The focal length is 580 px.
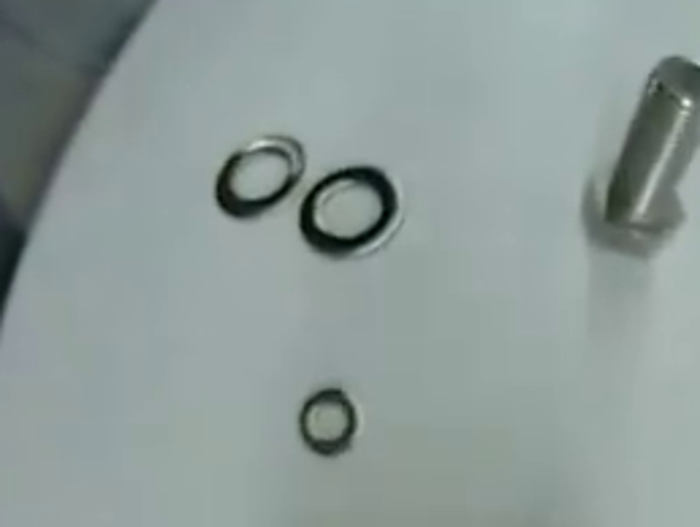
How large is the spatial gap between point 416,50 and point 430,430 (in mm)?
152

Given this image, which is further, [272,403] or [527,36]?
[527,36]

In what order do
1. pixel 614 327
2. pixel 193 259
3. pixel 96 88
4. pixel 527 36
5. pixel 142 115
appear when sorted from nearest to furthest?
1. pixel 614 327
2. pixel 193 259
3. pixel 527 36
4. pixel 142 115
5. pixel 96 88

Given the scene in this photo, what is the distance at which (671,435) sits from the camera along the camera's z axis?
0.442ft

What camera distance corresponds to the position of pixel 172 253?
0.662 ft

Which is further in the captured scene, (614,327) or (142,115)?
(142,115)

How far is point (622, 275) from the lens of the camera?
16.1 cm

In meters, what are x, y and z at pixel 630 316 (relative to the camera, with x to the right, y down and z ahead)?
(0.082, 0.014, 0.154)

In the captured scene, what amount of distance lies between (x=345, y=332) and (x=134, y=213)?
105 millimetres

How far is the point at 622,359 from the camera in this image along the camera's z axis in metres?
0.15

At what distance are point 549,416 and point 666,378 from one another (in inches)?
1.44

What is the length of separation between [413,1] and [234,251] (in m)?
0.14

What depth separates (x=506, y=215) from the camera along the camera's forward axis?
0.18m

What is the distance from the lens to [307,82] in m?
0.23

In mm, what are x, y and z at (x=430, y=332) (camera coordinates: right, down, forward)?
(23, 20, 165)

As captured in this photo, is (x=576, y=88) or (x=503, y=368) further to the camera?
(x=576, y=88)

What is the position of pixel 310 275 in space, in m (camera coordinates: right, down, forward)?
(-0.013, 0.003, 0.183)

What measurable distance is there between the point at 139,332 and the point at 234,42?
0.14m

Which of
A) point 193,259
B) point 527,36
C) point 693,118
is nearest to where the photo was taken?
point 693,118

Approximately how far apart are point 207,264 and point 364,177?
0.197 ft

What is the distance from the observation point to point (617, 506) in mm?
130

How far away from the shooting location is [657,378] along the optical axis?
14.3 centimetres

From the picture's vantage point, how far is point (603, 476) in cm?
13.4
